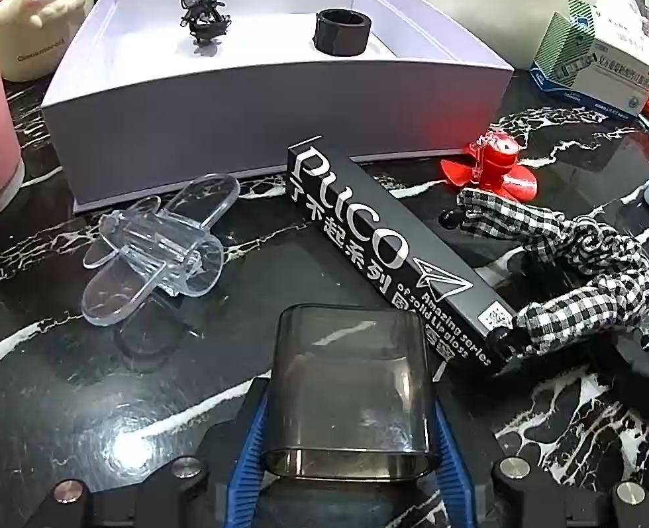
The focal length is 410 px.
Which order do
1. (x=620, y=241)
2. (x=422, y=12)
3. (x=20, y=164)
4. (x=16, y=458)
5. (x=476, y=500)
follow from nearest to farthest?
(x=476, y=500) < (x=16, y=458) < (x=620, y=241) < (x=20, y=164) < (x=422, y=12)

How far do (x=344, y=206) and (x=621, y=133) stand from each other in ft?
1.043

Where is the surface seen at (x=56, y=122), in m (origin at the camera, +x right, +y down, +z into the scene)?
(-0.107, -0.057, 0.129)

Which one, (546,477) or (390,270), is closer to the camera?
(546,477)

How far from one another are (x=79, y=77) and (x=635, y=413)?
12.39 inches

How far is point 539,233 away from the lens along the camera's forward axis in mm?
140

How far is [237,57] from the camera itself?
25.9cm

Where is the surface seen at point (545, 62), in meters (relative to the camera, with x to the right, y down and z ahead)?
(0.195, -0.185, 0.294)

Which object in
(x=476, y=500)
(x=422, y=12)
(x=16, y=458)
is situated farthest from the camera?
(x=422, y=12)

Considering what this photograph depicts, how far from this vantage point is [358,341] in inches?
4.13

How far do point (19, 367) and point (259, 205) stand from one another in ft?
0.407

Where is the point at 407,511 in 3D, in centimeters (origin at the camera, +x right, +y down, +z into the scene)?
(2.5, 7.7, 10.8)

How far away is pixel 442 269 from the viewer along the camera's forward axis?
134mm

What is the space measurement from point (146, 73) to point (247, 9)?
0.127m

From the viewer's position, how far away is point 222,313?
14.5cm

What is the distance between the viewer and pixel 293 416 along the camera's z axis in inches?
3.53

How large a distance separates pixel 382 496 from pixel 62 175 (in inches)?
8.30

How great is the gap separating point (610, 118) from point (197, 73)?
1.211 ft

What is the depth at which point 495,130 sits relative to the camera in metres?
0.244

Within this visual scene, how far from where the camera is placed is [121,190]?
16.9 centimetres

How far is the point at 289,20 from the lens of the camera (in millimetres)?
311

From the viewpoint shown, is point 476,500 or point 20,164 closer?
point 476,500
